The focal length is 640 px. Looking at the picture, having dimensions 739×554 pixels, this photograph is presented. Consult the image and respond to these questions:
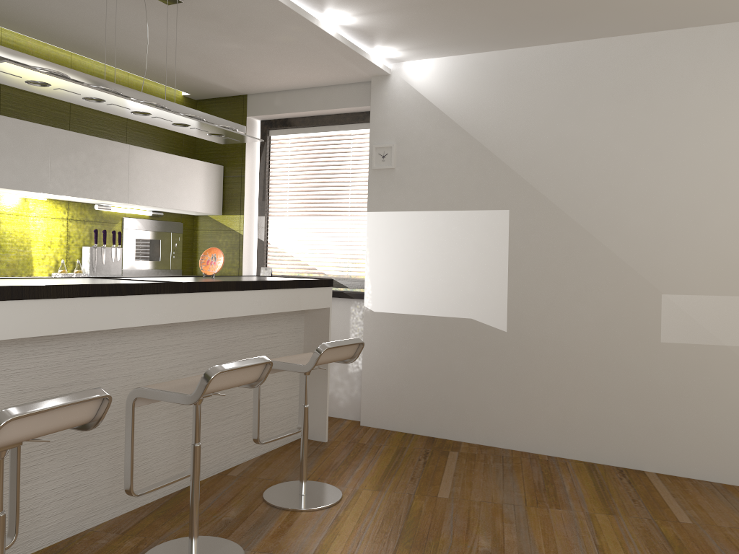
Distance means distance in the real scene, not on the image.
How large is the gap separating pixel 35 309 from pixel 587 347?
3.23m

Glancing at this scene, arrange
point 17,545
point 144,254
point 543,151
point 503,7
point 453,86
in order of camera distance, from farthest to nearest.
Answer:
1. point 144,254
2. point 453,86
3. point 543,151
4. point 503,7
5. point 17,545

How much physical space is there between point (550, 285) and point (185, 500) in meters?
2.62

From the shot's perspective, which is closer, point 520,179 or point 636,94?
point 636,94

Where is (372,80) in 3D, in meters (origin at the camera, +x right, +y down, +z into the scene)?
(0.02, -1.49, 4.86)

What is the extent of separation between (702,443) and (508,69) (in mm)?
2713

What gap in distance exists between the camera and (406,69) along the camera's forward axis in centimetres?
473

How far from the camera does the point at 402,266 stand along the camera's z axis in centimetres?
476

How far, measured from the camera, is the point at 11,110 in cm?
420

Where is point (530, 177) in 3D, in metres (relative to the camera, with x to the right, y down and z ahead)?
(1.09, -0.67, 4.34)

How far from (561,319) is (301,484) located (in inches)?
79.4

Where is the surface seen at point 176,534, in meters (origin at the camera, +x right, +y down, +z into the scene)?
(-0.87, 1.17, 2.89)

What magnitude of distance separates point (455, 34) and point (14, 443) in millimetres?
3495

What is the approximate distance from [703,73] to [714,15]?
33 centimetres

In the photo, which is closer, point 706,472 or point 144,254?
point 706,472

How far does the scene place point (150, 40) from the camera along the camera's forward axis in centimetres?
420

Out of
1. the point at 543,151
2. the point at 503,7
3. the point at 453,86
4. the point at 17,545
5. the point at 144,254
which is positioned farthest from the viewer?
the point at 144,254

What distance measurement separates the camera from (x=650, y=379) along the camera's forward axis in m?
4.01

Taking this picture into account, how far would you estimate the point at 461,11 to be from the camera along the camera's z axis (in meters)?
3.76

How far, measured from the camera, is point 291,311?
436cm

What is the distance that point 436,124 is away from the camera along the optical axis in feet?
15.2

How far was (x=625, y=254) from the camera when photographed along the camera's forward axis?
4.08 m

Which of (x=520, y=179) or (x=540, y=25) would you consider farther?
(x=520, y=179)
